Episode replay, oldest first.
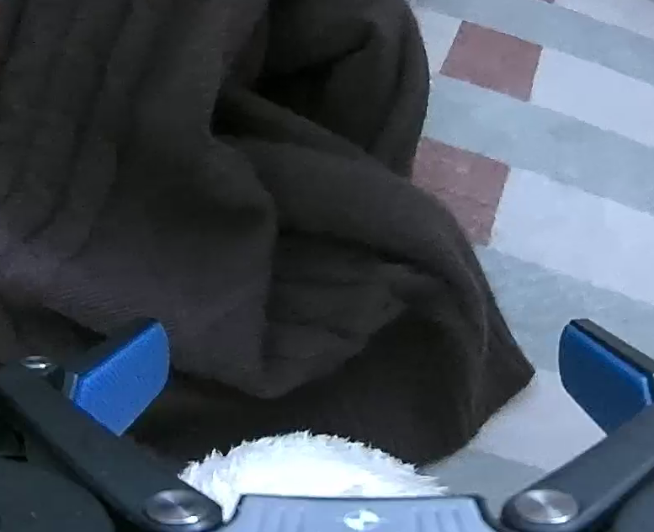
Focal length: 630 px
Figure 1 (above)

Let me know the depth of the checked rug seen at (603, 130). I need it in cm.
In this image, the depth of the checked rug seen at (603, 130) is roughly 44.3cm.
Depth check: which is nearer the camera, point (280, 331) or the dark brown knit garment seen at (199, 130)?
Of point (280, 331) and the dark brown knit garment seen at (199, 130), the one in front from the camera's view is the dark brown knit garment seen at (199, 130).
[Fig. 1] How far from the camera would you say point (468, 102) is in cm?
The range from the camera to point (468, 102) is 45.1cm.
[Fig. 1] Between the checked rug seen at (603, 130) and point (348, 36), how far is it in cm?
Measured in 3D, the distance from point (348, 36) to the checked rug seen at (603, 130) is 25.7cm.
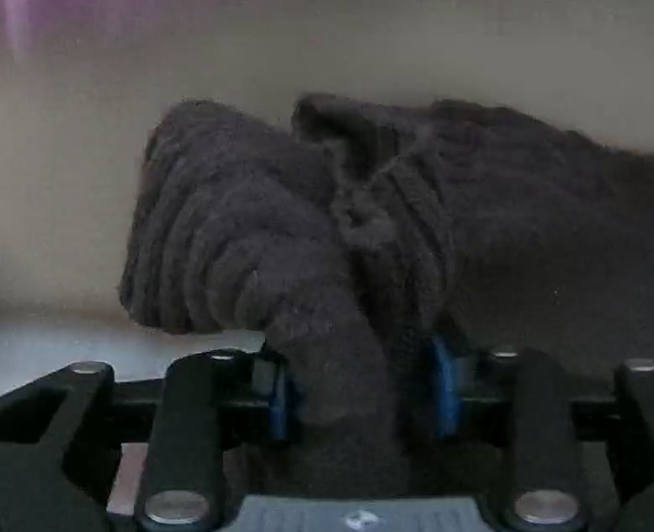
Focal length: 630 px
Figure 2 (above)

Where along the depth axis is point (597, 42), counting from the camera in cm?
Point (597, 42) appears at a camera distance of 23.7cm.
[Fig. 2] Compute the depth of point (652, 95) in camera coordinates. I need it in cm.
From where the picture was taken, point (652, 95) is about 25.3cm away.
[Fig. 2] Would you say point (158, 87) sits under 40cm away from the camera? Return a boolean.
True
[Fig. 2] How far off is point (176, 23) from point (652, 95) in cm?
From point (652, 95) to point (176, 23) it is 21.1cm.
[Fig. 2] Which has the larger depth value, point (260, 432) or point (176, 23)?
From the camera's viewpoint, the farther of point (260, 432) and point (176, 23) is point (176, 23).
